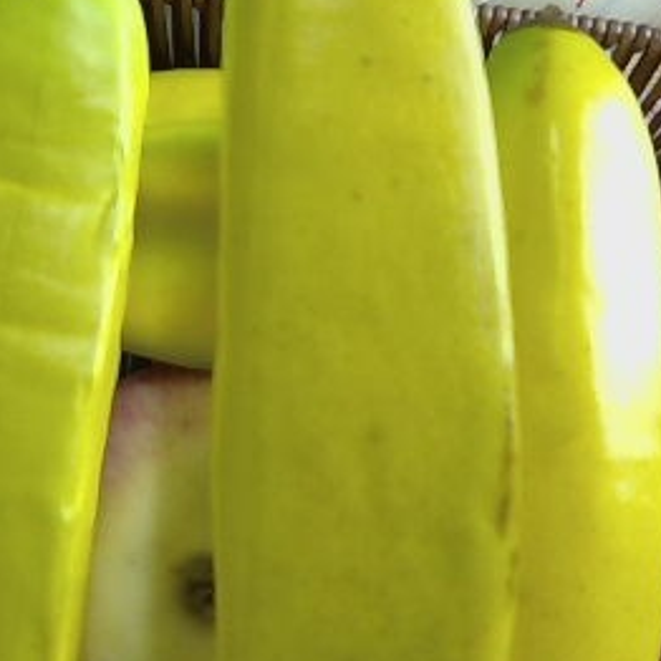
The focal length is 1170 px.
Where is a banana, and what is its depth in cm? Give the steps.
Pixel: (364, 349)
Edge pixels: (220, 310), (505, 310)
Size in the image = 505 - 220 = 285 px
Actual size ≈ 3.0 cm
Depth = focal length · actual size / size in the image = 1170 · 3.0 / 285 = 12.3 cm
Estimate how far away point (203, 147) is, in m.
0.218
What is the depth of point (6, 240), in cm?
18.8
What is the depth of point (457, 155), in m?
0.124
